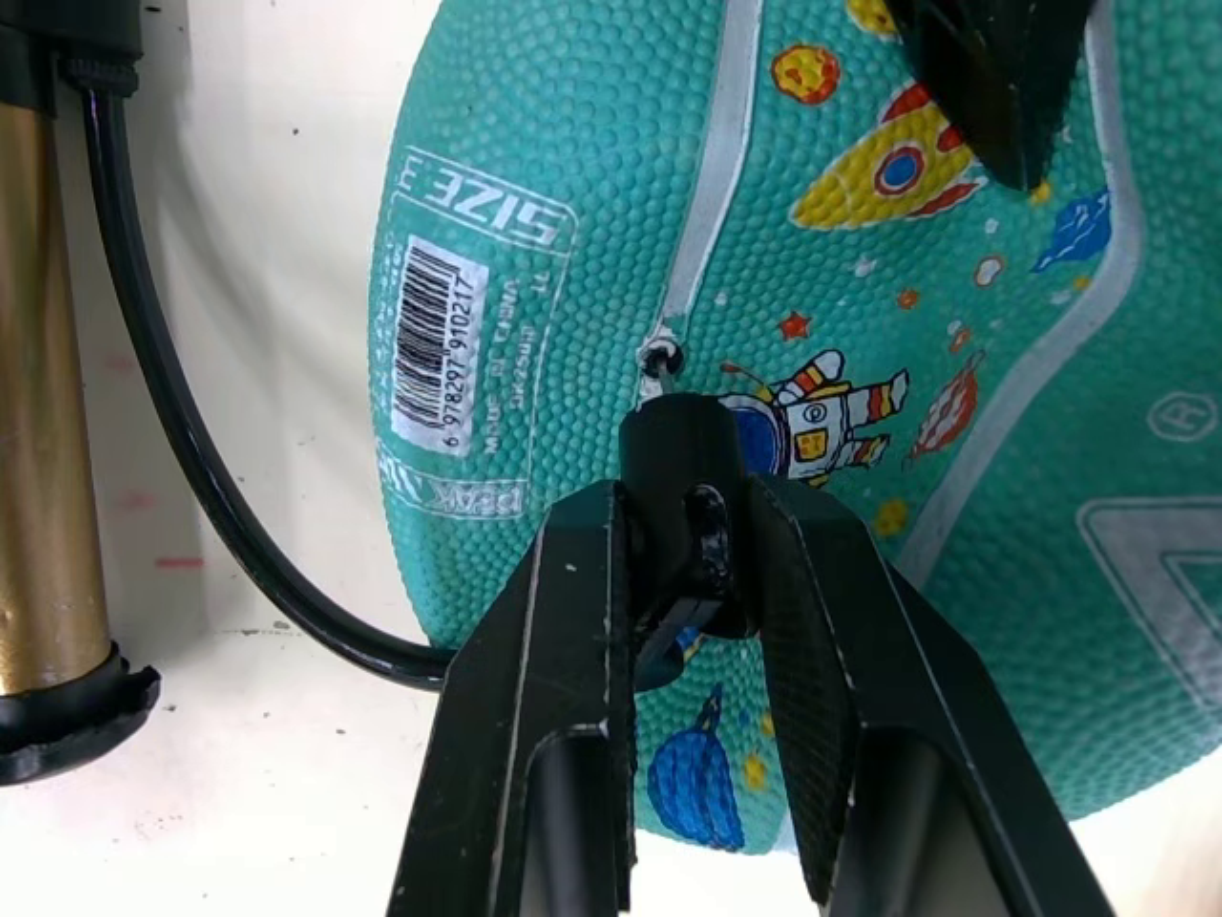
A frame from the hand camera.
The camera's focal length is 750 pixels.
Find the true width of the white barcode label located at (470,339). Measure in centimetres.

1.2 centimetres

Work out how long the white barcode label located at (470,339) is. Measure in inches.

1.2 inches

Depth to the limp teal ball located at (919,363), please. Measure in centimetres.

11.4 centimetres

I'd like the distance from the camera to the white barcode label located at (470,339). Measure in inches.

4.3 inches

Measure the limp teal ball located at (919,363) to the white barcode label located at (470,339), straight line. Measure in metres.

0.068 metres

